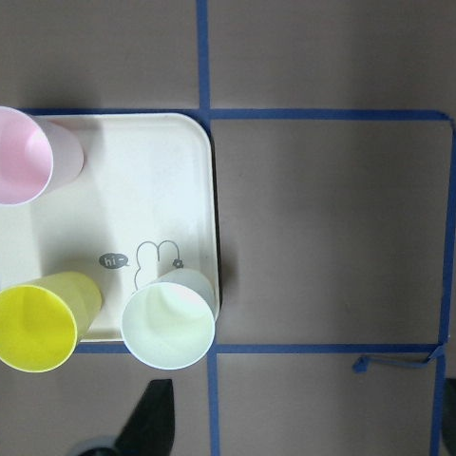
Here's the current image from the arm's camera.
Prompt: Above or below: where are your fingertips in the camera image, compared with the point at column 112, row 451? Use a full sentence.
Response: In the camera image, the fingertips are above the point at column 112, row 451.

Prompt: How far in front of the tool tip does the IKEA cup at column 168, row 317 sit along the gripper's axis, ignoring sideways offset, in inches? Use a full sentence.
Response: To be level with the IKEA cup at column 168, row 317, the gripper must still advance 11.0 in.

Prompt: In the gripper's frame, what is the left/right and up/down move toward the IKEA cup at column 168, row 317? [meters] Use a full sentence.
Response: The in-plane displacement from the gripper axis to the IKEA cup at column 168, row 317 amounts to 0.125 m to the left and 0.064 m down.

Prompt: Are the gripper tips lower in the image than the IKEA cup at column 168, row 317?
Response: Yes.

